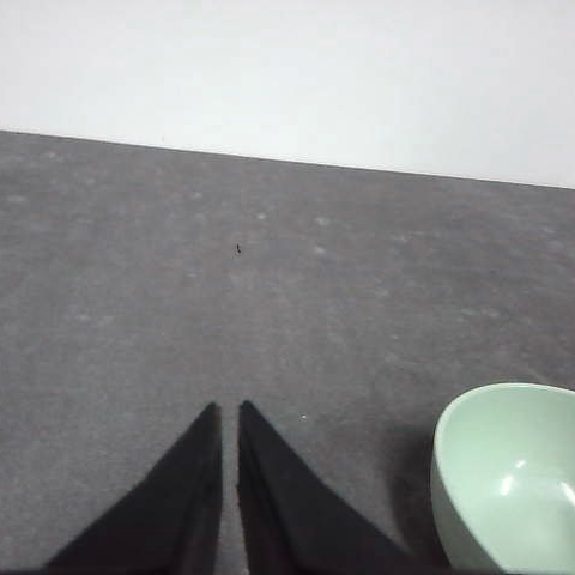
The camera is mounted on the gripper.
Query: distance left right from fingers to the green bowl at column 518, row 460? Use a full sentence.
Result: The left/right displacement of the green bowl at column 518, row 460 relative to the tool tip is 5.6 inches to the right.
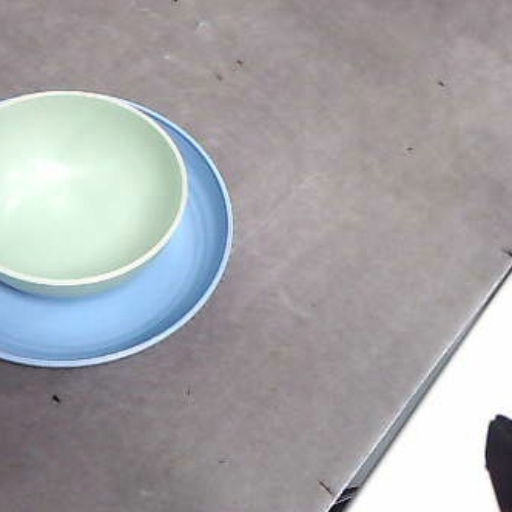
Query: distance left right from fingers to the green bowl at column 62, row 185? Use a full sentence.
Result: The left/right displacement of the green bowl at column 62, row 185 relative to the tool tip is 4.4 inches to the left.
